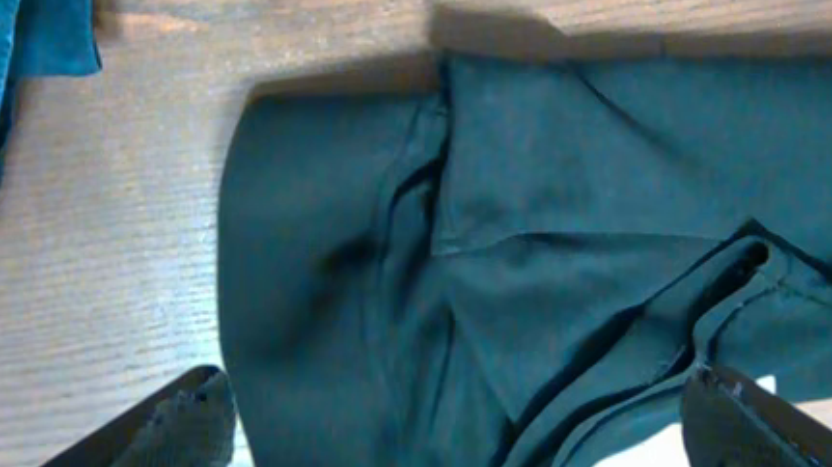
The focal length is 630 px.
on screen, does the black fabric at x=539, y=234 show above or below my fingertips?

In the photo, the black fabric at x=539, y=234 is above the fingertips.

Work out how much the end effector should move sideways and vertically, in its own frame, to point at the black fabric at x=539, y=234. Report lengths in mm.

Shift 32 millimetres to the right and 58 millimetres down.

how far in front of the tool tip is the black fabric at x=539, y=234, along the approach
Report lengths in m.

Looks like 0.142 metres.

